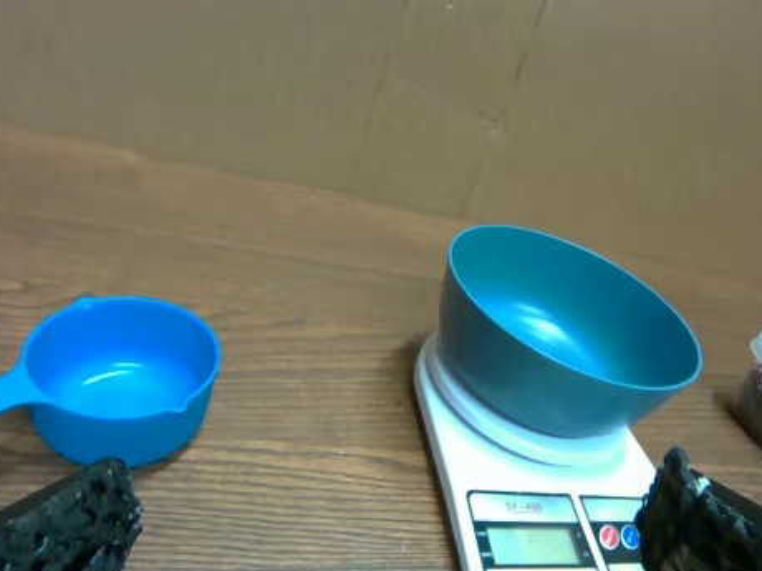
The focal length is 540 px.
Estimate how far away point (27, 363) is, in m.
0.237
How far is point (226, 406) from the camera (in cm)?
31.2
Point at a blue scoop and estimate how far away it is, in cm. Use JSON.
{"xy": [113, 373], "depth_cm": 29.5}
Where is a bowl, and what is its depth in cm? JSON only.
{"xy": [570, 348], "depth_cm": 40.8}
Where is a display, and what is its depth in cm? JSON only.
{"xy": [525, 545], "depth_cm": 27.6}
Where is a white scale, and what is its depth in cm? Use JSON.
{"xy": [544, 494], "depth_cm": 30.3}
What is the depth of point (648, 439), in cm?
41.3
